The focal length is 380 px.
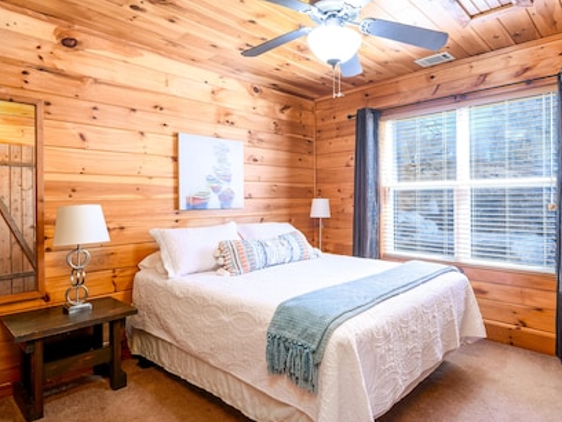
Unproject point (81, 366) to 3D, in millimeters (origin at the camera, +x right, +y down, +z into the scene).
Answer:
(-1221, 964, 2531)

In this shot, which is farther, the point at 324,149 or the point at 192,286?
the point at 324,149

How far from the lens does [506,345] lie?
2984 mm

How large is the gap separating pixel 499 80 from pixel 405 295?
212 centimetres

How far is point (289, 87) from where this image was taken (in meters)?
4.08

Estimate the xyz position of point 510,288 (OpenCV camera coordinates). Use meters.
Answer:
(1.92, 0.65, 2.97)

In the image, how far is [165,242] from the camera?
295 centimetres

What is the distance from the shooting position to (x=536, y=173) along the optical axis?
286cm

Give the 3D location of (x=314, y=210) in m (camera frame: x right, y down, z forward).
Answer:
(0.39, -0.01, 4.08)

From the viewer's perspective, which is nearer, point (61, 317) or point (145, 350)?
point (61, 317)

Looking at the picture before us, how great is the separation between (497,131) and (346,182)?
1.64m

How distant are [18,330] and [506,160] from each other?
364cm

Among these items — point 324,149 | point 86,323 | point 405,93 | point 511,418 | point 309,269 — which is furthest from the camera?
point 324,149

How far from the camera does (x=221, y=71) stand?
3.60m

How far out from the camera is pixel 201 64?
11.3 ft

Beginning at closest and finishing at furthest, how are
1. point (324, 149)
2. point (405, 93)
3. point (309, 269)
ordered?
1. point (309, 269)
2. point (405, 93)
3. point (324, 149)

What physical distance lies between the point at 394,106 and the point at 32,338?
3389 millimetres

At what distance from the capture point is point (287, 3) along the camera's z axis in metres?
1.75

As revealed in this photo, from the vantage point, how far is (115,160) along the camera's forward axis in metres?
3.06

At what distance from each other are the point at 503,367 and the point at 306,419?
1.75 metres

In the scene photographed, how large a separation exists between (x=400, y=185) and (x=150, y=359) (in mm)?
2723

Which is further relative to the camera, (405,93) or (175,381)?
(405,93)

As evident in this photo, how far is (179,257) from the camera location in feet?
9.42
